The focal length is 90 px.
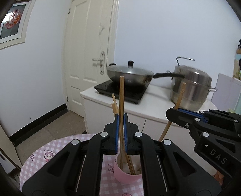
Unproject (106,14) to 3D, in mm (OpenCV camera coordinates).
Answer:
(-168, -862, 741)

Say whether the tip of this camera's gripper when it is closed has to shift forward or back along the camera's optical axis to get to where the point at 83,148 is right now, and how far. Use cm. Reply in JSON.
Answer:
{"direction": "back", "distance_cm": 6.6}

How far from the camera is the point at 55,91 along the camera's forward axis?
4.230 ft

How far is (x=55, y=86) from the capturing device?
50.10 inches

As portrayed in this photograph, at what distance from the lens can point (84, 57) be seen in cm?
104.6

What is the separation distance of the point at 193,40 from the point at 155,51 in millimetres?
392

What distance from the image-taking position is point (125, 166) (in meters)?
0.212

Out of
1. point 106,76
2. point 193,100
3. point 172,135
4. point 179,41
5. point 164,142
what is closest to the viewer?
point 164,142

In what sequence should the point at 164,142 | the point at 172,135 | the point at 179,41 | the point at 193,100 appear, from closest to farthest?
the point at 164,142 → the point at 172,135 → the point at 193,100 → the point at 179,41

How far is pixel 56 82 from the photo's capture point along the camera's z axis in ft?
4.210

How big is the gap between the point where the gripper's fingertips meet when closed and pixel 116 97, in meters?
0.377

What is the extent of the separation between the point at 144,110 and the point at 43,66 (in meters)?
1.452

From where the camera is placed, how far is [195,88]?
1.236 ft

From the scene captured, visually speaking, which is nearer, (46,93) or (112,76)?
(112,76)

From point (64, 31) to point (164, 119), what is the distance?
1.690 m

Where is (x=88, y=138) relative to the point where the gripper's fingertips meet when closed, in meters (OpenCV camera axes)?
(-0.130, 0.144, 0.184)

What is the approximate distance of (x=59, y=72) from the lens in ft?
4.200

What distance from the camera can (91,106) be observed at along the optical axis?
52.2cm

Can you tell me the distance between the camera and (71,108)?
1.530 metres

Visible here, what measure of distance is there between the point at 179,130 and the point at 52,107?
5.721ft

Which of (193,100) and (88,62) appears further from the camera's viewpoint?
(88,62)

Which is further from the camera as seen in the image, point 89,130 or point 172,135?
point 89,130

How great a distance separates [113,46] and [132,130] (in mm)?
916

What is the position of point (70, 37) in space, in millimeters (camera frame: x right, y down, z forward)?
(-736, -800, 1032)

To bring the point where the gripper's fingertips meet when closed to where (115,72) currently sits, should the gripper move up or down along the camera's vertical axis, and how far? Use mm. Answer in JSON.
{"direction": "up", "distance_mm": 149}

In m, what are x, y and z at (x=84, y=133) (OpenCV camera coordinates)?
(-0.509, 0.562, 1.137)

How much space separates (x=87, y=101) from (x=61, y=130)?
1.015m
